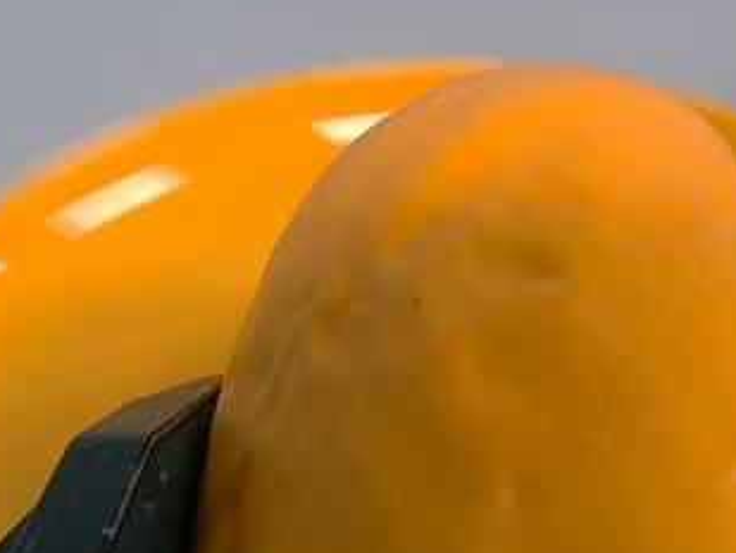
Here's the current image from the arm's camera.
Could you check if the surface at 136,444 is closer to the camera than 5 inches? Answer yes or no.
Yes.
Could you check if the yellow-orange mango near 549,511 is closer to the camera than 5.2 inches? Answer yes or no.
Yes.
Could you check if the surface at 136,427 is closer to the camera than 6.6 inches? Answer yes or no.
Yes.
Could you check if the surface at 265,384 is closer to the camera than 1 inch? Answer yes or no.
No.
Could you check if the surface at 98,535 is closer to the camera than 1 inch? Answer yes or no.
No.
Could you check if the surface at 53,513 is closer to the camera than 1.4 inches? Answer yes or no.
No.
